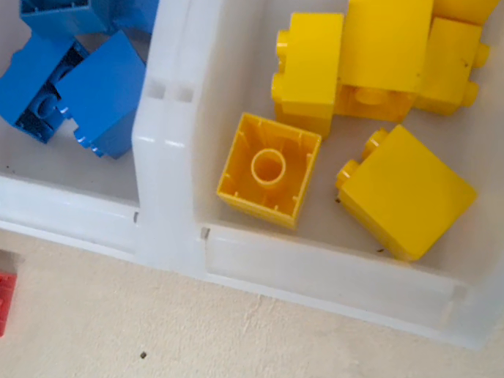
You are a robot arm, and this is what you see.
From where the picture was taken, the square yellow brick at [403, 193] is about 19 cm away.
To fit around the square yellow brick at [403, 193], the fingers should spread 4 cm.
